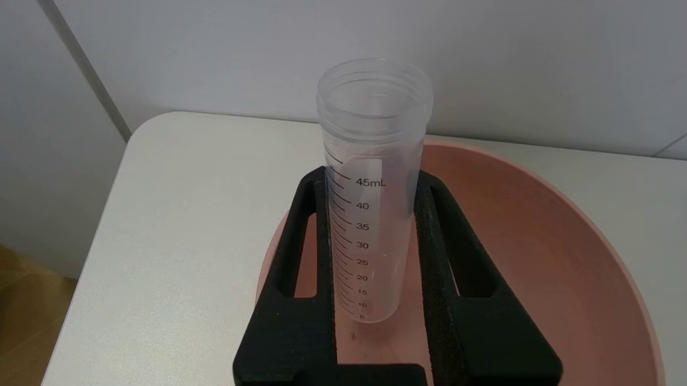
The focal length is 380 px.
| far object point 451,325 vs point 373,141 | Point 373,141. |
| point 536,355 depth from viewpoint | 6.6 centimeters. |
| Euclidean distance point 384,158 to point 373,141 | 0.6 centimeters. |
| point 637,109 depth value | 25.2 centimeters. |
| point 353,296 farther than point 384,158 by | 3.9 centimeters. |
